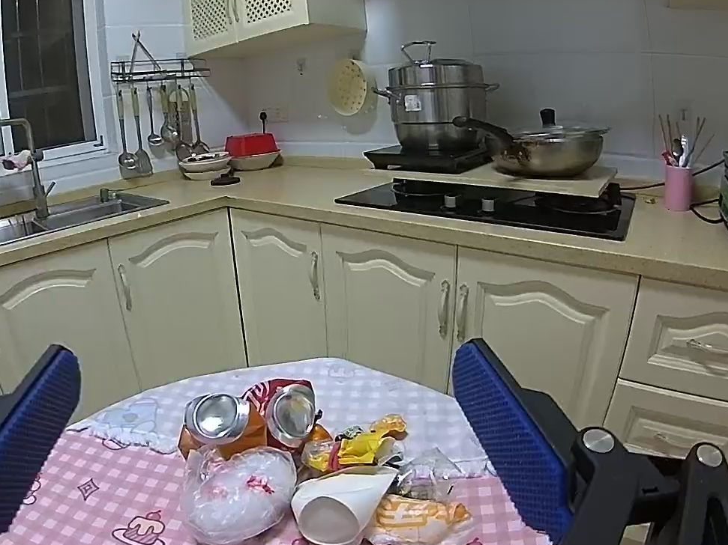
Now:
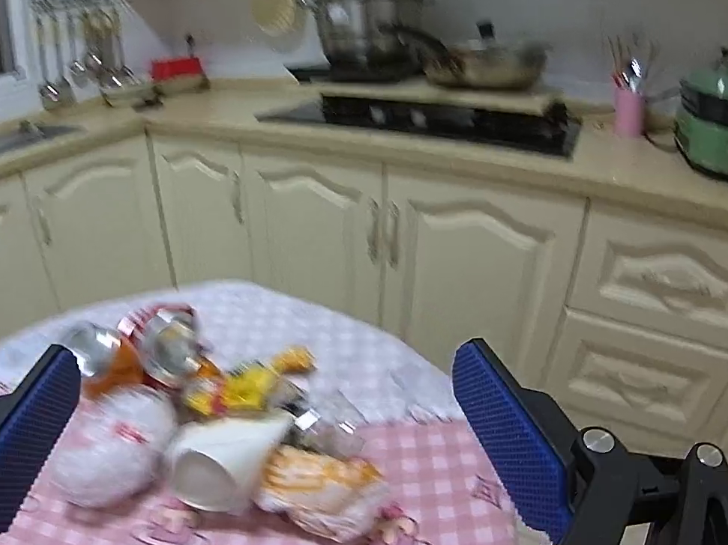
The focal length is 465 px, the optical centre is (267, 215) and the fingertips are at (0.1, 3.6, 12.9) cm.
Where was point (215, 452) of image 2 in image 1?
[343, 498]
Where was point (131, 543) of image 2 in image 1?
out of view
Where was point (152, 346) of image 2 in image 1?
[279, 414]
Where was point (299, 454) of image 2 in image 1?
[404, 499]
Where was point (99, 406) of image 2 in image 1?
[231, 463]
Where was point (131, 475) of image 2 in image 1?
[260, 520]
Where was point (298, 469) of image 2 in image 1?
[404, 510]
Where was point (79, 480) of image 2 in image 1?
[216, 524]
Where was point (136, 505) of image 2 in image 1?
out of view
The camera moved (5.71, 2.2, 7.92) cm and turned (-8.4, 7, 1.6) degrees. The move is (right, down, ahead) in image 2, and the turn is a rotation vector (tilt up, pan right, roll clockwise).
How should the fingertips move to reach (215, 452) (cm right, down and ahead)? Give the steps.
Match in image 1: (343, 498)
Lens distortion: too large to triangulate
Depth ≈ 26.5 cm
Right of the camera ≈ -3.3 cm
Down from the camera ≈ 15.0 cm
From the fingertips = (right, down, depth) − fingertips = (-3.3, 15.0, 26.5) − (0.1, 3.6, 12.9) = (-3.4, 11.4, 13.6) cm
Is that point where the fingertips would close? no
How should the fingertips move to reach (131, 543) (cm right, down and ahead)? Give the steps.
Match in image 1: out of view, so can't triangulate
Depth ≈ 25.8 cm
Right of the camera ≈ -9.6 cm
Down from the camera ≈ 23.5 cm
From the fingertips = (right, down, depth) − fingertips = (-9.6, 23.5, 25.8) − (0.1, 3.6, 12.9) = (-9.7, 19.9, 12.9) cm
Is that point where the fingertips would close? no
